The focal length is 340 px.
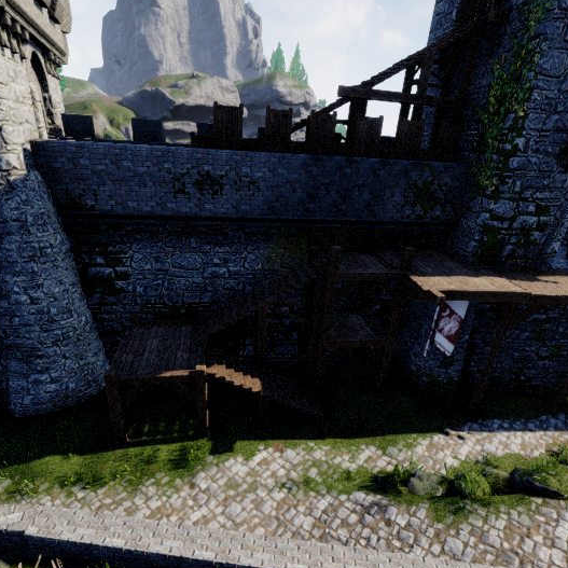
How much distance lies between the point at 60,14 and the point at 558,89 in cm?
2089

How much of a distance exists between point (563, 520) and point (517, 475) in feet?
4.96

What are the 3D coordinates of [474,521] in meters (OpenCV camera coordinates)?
(5.35, 6.67, 9.33)

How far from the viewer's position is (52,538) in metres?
5.36

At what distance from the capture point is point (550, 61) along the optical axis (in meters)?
12.7

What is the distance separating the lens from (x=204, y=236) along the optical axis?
603 inches

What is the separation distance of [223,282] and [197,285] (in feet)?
3.96

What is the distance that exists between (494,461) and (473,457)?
0.71 metres

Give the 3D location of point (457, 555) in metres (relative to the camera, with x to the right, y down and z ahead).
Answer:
(4.51, 7.08, 8.59)

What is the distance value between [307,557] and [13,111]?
14.8 metres

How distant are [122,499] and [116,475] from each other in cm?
87

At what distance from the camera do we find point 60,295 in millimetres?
12908

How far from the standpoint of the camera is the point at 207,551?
5.33 m

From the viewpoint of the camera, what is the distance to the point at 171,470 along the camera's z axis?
1165cm

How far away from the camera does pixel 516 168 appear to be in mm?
13967

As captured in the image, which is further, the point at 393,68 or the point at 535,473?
the point at 393,68

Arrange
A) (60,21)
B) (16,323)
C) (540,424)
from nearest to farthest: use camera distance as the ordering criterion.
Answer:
(16,323) → (540,424) → (60,21)

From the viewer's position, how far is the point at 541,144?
13713 mm

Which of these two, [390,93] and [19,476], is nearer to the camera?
[19,476]

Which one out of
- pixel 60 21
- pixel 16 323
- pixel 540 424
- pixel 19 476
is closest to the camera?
pixel 19 476

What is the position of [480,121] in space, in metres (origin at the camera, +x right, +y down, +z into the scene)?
(8.48, -6.99, 15.51)

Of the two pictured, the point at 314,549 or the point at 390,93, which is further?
the point at 390,93

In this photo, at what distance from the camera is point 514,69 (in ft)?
44.6
